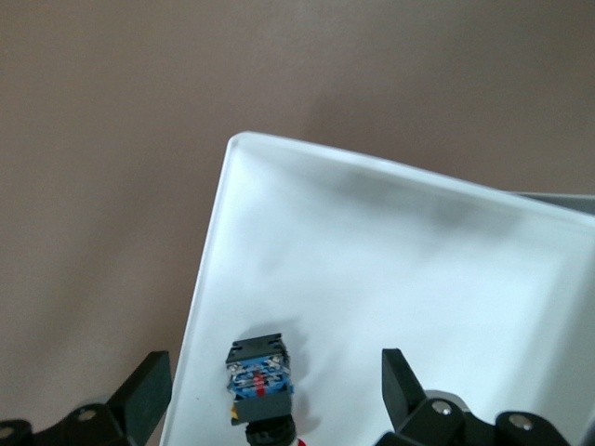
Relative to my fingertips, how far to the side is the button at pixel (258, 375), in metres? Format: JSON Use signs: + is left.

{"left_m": 0.015}

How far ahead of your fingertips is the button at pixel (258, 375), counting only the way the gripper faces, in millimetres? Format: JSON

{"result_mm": 59}

